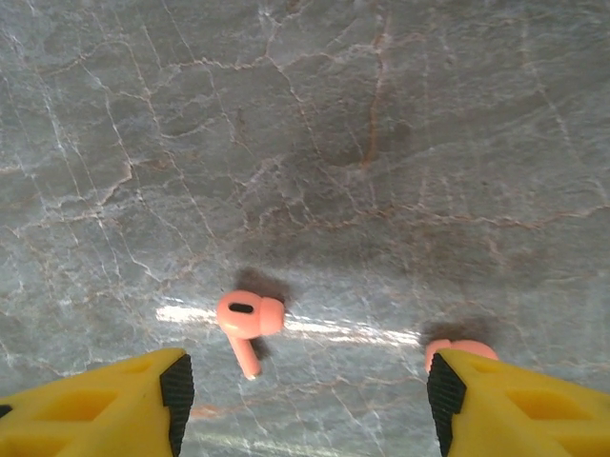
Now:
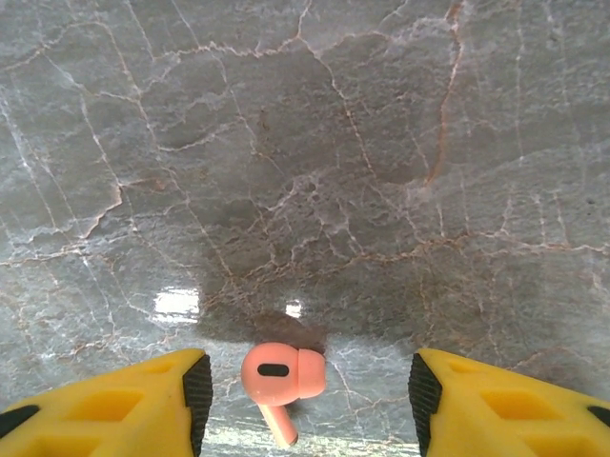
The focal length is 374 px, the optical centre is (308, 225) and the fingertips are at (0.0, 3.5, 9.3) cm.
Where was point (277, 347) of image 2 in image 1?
[246, 293]
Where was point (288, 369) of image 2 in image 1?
[252, 309]
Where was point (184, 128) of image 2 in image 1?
[181, 120]
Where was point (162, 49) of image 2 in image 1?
[167, 62]
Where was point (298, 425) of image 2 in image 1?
[264, 364]
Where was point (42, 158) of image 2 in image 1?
[73, 141]
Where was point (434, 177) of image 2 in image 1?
[367, 162]
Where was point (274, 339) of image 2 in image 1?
[244, 289]
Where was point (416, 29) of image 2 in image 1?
[351, 52]
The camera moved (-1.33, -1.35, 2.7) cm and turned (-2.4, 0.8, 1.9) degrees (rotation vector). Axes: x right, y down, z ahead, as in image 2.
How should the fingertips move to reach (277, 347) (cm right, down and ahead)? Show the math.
Same point in image 1: (246, 293)
Lens distortion: small
Without the rotation = (246, 293) rotated by (2.4, -0.8, -1.9) degrees = (243, 279)
Shift in y = 279 - 347 = -68 px
Pixels from centre = 279 - 225 = 54 px
Depth = (focal length × move down - pixels from centre × move ahead) / shift = (374 × (-1.35) - 54 × 2.7) / (-68) = (-504.9 - 145.8) / (-68) = -650.7 / (-68) = 9.6 cm
Right of the camera = (x - centre x) × depth / focal length = (277 - 308) × 9.6 / 374 = -0.8 cm
Down from the camera = (y - centre y) × depth / focal length = (347 - 225) × 9.6 / 374 = 3.1 cm
From the fingertips = (right, down, depth) - fingertips = (-0.8, 3.1, 9.6) - (0.0, 3.5, 9.3) = (-0.8, -0.4, 0.3) cm
Would closing now pinch that exact spot? yes
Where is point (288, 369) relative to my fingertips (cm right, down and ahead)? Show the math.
Same point in image 1: (252, 309)
Lens distortion: small
Without the rotation = (252, 309) rotated by (2.4, -0.8, -1.9) degrees = (250, 295)
Shift in y = 295 - 369 = -74 px
Pixels from centre = 295 - 225 = 70 px
Depth = (focal length × move down - pixels from centre × move ahead) / shift = (374 × (-1.35) - 70 × 2.7) / (-74) = (-504.9 - 189) / (-74) = -693.9 / (-74) = 9.4 cm
Right of the camera = (x - centre x) × depth / focal length = (288 - 308) × 9.4 / 374 = -0.5 cm
Down from the camera = (y - centre y) × depth / focal length = (369 - 225) × 9.4 / 374 = 3.6 cm
From the fingertips = (right, down, depth) - fingertips = (-0.5, 3.6, 9.4) - (0.0, 3.5, 9.3) = (-0.5, 0.1, 0.1) cm
Would closing now pinch that exact spot? yes
